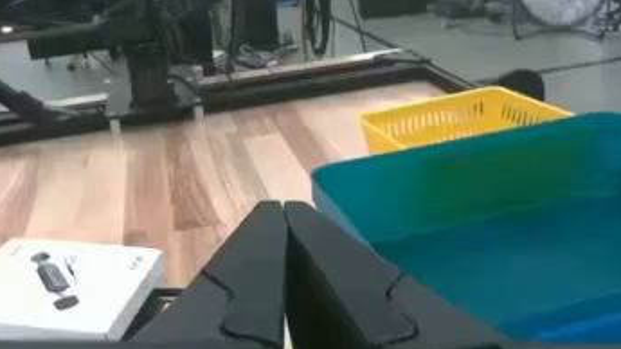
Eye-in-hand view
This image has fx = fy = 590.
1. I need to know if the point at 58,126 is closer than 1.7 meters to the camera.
yes
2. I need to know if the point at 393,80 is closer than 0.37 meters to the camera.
no
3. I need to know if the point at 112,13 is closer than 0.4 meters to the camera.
no
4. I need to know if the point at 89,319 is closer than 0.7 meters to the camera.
yes
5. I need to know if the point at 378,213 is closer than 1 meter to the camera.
yes
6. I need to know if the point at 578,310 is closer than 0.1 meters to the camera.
no
